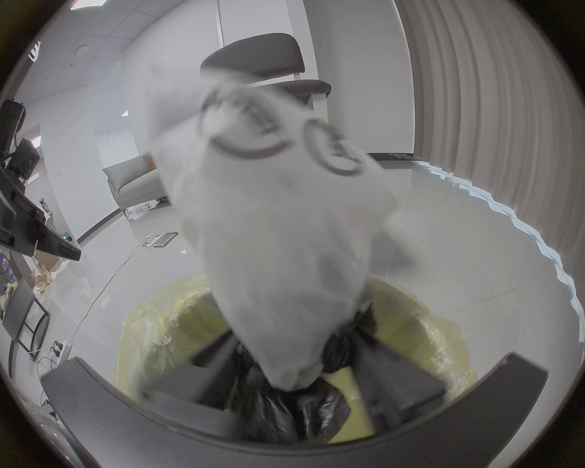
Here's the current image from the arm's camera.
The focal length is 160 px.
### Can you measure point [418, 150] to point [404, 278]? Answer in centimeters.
Roughly 184.9 centimeters

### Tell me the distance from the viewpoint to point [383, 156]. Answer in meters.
Roughly 1.571 meters

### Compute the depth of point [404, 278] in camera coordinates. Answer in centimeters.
Roughly 36.5 centimeters

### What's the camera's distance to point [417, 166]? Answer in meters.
Roughly 1.326 meters

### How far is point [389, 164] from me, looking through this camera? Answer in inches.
Roughly 56.4 inches

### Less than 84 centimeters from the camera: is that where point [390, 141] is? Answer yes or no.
No

